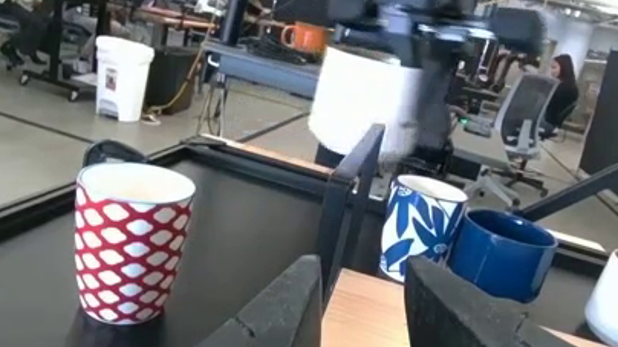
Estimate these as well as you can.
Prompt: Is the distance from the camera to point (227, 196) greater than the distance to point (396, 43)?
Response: Yep.

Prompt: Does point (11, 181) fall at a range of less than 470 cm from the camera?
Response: Yep.

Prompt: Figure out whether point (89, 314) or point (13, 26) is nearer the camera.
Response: Point (89, 314).

